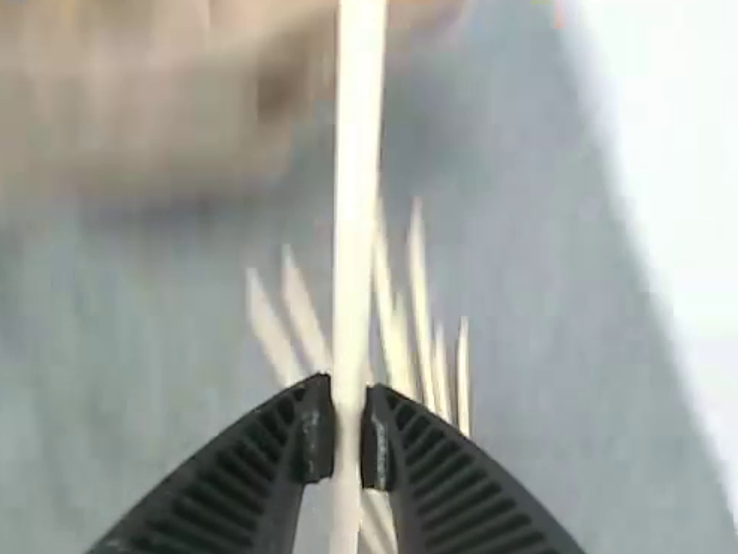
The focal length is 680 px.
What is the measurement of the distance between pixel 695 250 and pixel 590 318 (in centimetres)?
7.3

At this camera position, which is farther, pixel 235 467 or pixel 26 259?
pixel 26 259

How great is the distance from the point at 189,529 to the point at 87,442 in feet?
0.73

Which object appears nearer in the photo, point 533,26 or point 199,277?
point 199,277

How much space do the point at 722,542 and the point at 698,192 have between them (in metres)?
0.24

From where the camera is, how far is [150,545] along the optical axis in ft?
0.29

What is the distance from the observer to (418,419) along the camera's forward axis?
0.392 feet

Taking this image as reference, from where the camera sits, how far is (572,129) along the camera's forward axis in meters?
0.43

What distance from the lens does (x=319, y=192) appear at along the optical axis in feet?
1.14

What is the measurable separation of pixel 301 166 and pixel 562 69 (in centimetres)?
19.7

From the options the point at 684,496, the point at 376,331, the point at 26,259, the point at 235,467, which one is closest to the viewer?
the point at 235,467

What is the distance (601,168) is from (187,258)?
0.28m

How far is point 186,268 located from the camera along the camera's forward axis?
0.31m

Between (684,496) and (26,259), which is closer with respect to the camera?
(26,259)

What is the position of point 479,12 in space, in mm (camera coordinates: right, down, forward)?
(66, -158, 409)

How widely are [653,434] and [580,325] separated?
9.2 centimetres

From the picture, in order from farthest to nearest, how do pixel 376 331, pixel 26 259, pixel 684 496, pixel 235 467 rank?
pixel 684 496
pixel 376 331
pixel 26 259
pixel 235 467

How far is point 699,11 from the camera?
354 mm

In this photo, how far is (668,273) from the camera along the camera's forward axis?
1.424ft

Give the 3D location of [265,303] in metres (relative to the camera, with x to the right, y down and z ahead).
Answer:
(-0.050, 0.013, 0.329)

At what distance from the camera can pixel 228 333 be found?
319mm

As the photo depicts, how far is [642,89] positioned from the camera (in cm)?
39.7

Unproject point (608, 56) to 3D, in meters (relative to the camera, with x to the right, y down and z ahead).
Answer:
(0.142, -0.131, 0.406)
